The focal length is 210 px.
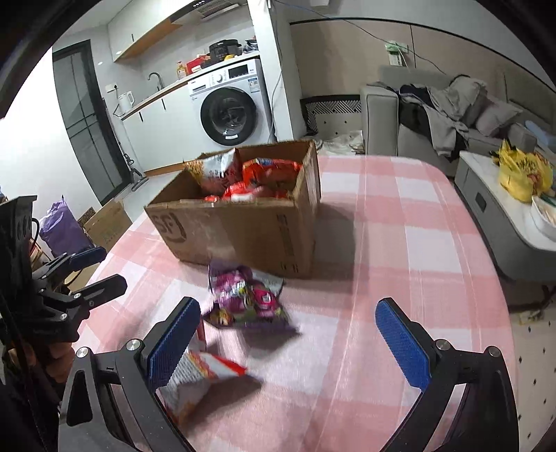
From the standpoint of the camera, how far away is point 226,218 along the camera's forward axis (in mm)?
241

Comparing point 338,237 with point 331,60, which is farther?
point 331,60

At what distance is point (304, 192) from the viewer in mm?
245

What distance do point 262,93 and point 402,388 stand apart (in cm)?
213.8

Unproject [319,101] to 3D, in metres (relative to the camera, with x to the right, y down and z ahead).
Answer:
(0.411, -1.790, 2.310)

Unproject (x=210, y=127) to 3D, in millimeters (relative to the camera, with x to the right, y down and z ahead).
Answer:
(-814, -1206, 1934)

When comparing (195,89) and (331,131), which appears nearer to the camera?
(195,89)

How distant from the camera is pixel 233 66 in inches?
56.82

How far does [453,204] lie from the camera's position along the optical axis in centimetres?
35.2

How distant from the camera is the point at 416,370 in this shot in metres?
0.061

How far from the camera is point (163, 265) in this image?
1.177ft

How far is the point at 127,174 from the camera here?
98.43 inches

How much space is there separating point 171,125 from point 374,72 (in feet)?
8.606

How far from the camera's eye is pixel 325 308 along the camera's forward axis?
0.255 m

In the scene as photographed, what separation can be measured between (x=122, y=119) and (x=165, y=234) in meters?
3.394

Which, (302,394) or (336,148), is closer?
(302,394)

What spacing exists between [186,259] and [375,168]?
486mm

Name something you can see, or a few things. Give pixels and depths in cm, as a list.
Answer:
- white-orange packet (202, 376): 16.4 cm
- purple packet (250, 299): 22.1 cm
